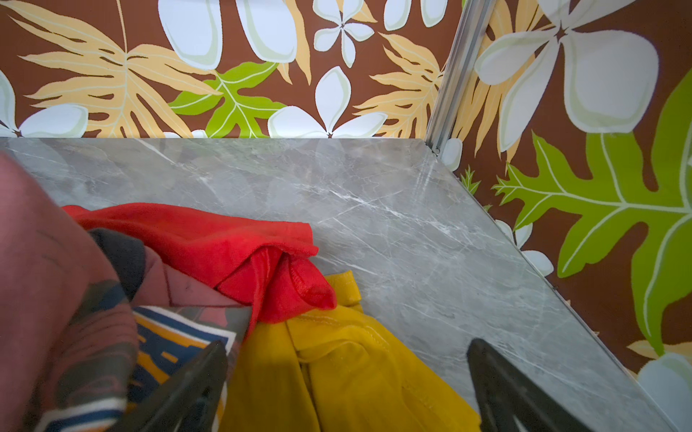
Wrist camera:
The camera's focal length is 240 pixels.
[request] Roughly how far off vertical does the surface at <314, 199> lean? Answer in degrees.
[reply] 90
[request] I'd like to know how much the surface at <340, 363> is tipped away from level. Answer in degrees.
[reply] 13
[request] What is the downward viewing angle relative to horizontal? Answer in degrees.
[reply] 41
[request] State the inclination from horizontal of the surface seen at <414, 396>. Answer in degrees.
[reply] 9
